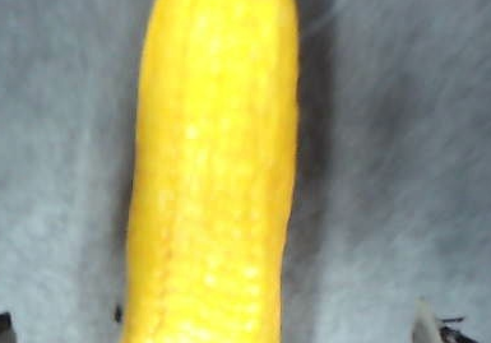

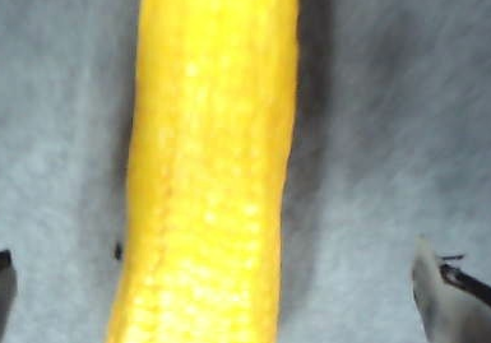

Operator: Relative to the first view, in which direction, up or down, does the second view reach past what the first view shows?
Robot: down
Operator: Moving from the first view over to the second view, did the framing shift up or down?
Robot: down
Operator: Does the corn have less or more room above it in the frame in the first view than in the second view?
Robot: more
